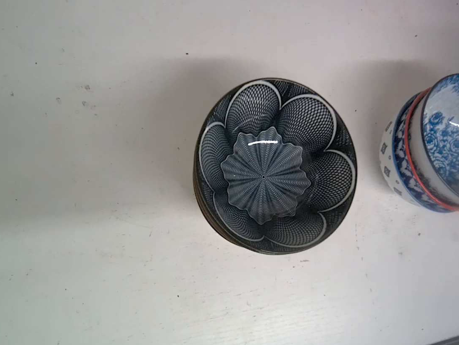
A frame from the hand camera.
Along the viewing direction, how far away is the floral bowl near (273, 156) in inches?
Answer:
9.3 inches
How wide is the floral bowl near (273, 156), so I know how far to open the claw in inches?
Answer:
4.5 inches
